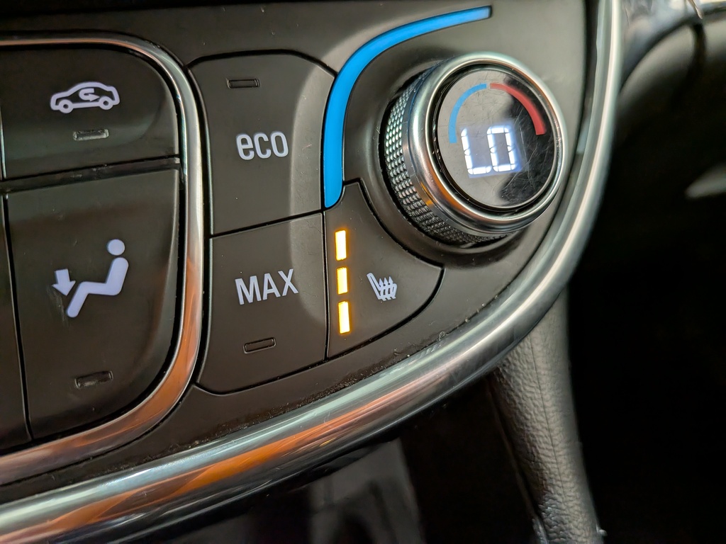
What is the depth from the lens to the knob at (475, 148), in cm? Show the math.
Edges: (474, 53), (474, 244)
True size parallel to the image plane: about 4.3 cm
Size in pixels = 244 - 53 = 191 px
Focal length: about 500 px
Distance = focal length * true size / size in pixels = 500 * 4.3 / 191 = 11.3 cm
